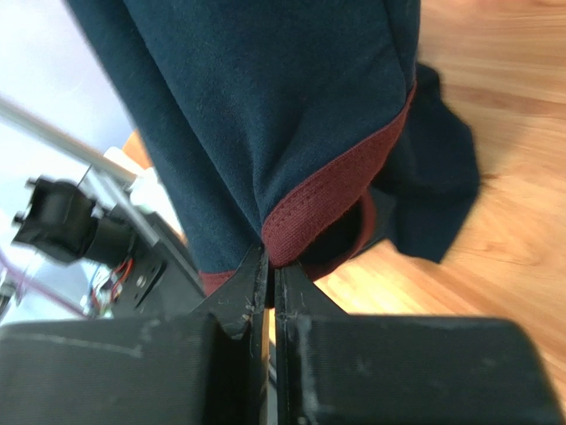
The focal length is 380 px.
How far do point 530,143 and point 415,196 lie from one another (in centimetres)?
8.6

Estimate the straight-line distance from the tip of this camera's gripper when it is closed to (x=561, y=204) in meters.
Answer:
0.205

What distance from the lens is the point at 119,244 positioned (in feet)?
1.658

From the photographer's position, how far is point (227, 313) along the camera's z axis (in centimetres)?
8.2

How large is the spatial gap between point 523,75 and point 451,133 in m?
0.067

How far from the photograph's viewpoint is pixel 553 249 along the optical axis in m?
0.238

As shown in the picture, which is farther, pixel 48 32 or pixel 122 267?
pixel 48 32

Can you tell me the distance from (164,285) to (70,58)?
471 mm

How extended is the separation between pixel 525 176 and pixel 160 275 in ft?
1.295

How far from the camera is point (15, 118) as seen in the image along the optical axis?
1.333ft

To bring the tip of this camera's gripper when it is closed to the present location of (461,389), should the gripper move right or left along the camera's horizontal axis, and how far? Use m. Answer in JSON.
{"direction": "right", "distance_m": 0.018}

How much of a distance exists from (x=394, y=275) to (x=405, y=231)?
0.035m

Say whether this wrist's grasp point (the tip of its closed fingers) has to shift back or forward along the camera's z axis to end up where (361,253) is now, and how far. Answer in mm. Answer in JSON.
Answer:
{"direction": "forward", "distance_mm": 165}

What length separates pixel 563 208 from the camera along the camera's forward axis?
0.242m

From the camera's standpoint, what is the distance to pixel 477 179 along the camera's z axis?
278 millimetres

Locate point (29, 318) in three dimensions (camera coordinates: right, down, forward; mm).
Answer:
(-459, 191, 673)

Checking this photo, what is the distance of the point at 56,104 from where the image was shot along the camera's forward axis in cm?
67.8

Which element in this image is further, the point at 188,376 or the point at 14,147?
the point at 14,147

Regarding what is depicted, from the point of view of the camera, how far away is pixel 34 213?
0.418 m

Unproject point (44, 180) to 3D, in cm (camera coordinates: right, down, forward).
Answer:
(-27.7, -3.7, 43.4)

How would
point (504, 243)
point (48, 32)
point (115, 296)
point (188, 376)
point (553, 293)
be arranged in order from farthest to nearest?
point (48, 32)
point (115, 296)
point (504, 243)
point (553, 293)
point (188, 376)

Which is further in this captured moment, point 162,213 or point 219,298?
point 162,213

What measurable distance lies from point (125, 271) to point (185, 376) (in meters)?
0.528

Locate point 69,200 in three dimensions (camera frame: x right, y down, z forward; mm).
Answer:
(-253, -14, 445)

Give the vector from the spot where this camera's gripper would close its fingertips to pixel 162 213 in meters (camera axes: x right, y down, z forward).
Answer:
(-0.152, -0.016, 0.336)

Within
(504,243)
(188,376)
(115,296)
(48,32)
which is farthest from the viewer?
(48,32)

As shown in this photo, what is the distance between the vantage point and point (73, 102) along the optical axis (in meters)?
0.690
